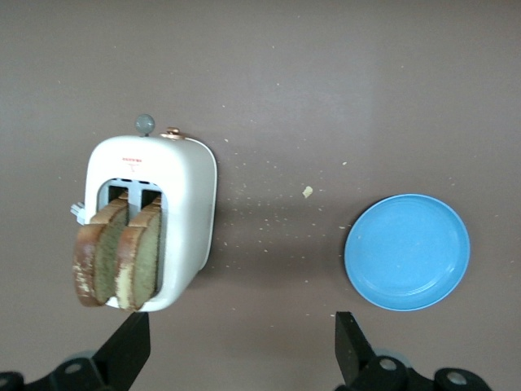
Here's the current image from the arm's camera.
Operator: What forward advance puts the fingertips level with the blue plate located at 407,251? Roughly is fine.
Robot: around 36 cm
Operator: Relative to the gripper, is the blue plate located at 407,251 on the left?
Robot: nope
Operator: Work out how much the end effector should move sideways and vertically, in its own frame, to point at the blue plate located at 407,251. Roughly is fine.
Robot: 25 cm right and 6 cm down
